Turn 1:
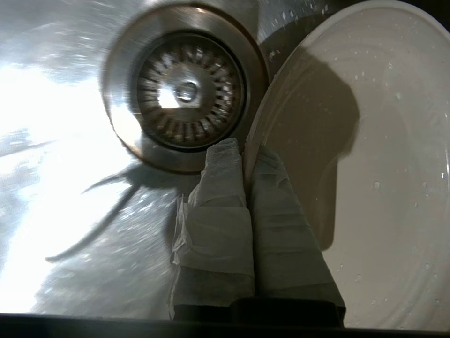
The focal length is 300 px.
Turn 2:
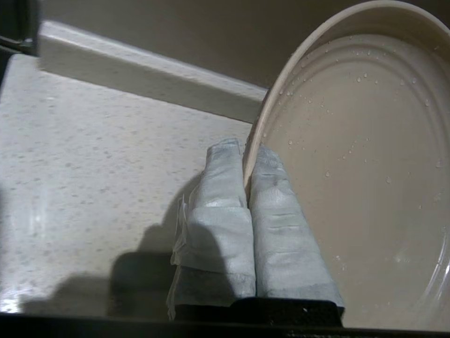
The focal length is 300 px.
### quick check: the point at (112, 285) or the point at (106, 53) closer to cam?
The point at (112, 285) is in front.

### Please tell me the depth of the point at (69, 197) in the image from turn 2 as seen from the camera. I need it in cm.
Roughly 23.6cm from the viewpoint.

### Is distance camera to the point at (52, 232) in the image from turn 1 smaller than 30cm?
yes

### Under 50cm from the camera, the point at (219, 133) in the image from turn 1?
yes

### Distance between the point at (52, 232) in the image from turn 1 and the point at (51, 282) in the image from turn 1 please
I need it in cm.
Close to 4.1cm.

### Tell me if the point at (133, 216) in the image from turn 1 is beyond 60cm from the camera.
no

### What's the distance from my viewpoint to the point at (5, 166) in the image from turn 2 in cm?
Somewhere near 22.3cm.

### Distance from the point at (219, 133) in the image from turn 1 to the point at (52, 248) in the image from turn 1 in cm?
~15.7cm

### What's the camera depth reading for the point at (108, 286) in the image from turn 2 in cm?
That's 22.4cm.

